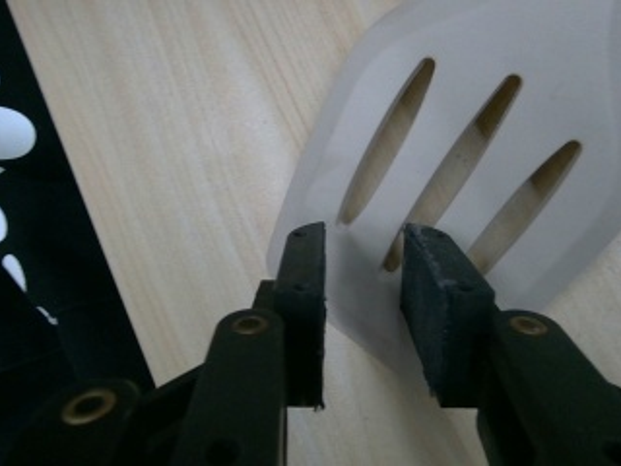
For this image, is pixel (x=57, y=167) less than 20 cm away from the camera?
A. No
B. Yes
B.

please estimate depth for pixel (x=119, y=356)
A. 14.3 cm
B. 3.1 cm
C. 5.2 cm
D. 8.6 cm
A.

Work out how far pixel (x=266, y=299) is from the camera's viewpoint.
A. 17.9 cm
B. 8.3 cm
B.

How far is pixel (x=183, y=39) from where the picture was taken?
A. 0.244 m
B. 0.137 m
B.

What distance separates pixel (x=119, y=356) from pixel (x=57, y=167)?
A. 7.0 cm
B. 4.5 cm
A.

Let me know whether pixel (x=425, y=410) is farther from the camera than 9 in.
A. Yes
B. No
B.

